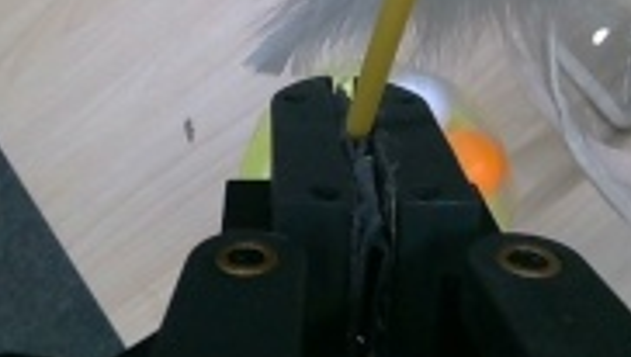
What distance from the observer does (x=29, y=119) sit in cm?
49.4

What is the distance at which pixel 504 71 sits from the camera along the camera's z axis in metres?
0.453

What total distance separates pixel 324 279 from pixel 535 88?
0.380 m

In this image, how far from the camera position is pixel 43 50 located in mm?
494

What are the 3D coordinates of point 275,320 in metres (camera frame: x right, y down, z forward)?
(-0.004, 0.012, 0.067)

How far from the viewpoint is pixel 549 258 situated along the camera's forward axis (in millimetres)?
77

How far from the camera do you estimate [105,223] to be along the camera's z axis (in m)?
0.484

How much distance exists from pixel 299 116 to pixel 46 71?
0.418m

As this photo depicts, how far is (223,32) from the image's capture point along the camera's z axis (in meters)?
0.478

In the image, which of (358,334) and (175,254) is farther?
(175,254)

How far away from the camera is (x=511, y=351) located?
0.217ft

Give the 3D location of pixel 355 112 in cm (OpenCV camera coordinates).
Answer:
(0.6, -1.0, 11.2)

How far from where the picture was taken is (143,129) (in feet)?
1.584

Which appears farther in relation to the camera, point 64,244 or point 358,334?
point 64,244

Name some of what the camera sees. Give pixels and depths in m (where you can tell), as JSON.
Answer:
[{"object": "orange ball", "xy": [480, 157]}, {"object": "pale wooden bench", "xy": [116, 1], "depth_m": 0.489}]

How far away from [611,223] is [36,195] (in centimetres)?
35.7
